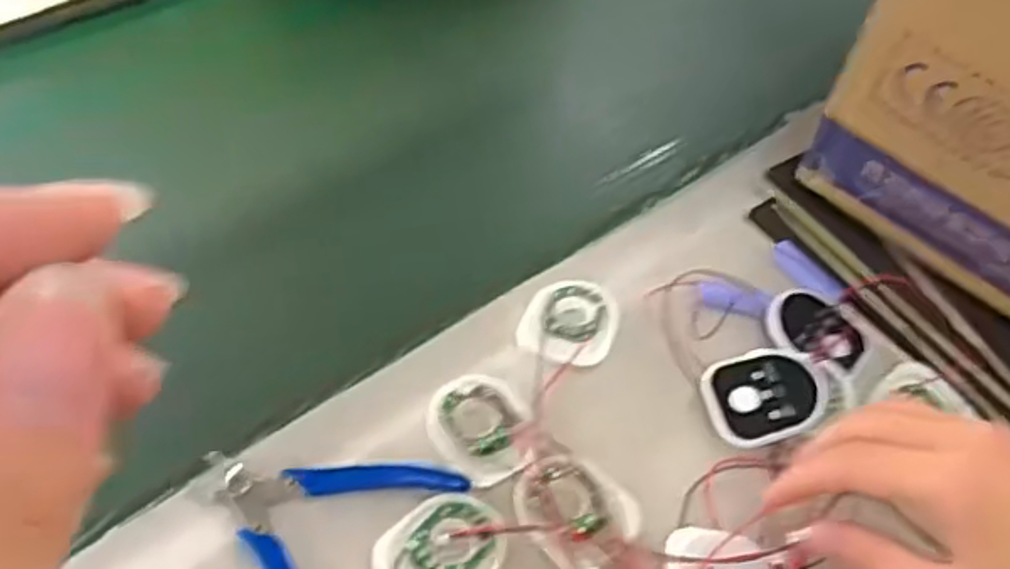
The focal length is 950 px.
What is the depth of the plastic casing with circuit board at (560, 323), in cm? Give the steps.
Endpoints: (518, 323), (619, 323)
Actual span ≈ 5.6 cm
Span in the image = 619 - 518 = 101 px
Distance = focal length * actual span / span in the image = 950 * 5.6 / 101 = 52.7 cm
